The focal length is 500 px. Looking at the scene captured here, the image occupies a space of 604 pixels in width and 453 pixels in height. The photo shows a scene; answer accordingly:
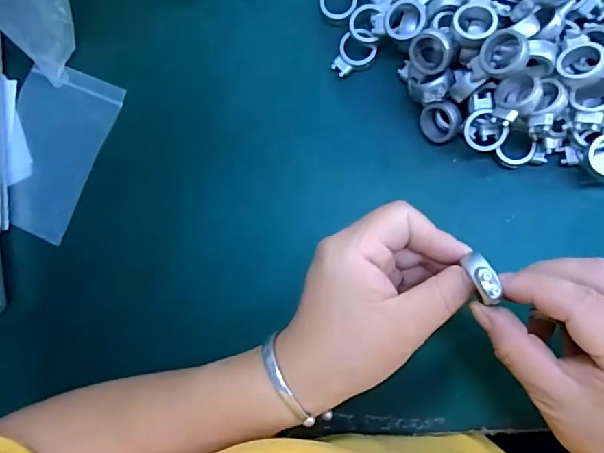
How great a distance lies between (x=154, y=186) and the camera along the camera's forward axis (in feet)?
1.242

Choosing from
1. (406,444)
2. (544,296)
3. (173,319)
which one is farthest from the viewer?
(173,319)

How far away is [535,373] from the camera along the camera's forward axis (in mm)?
224

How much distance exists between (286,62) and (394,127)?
0.091 metres

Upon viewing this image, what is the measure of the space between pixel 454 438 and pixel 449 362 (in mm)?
48

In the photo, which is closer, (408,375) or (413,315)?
(413,315)

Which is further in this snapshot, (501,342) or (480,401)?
(480,401)

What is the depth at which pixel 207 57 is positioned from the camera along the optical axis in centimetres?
37.4

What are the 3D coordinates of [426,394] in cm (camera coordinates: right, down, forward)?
(8.2, 11.0, 32.0)

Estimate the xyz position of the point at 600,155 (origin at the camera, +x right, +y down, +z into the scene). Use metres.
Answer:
(0.180, -0.043, 0.293)

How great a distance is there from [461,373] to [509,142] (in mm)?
153

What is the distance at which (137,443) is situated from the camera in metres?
0.251

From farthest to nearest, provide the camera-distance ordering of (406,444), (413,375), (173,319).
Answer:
(173,319) → (413,375) → (406,444)

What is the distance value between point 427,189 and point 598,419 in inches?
6.64

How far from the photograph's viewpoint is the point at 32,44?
389 millimetres

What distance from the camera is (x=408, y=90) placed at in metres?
0.334

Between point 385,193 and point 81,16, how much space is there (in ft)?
0.859

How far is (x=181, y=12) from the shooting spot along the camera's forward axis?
381mm

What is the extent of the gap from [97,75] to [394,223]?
27.4 cm

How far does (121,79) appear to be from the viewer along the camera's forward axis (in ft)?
1.262

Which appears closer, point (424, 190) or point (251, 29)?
point (424, 190)

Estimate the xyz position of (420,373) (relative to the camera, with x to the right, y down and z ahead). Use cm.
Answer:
(7.9, 9.7, 32.3)

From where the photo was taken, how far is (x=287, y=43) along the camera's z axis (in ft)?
1.178
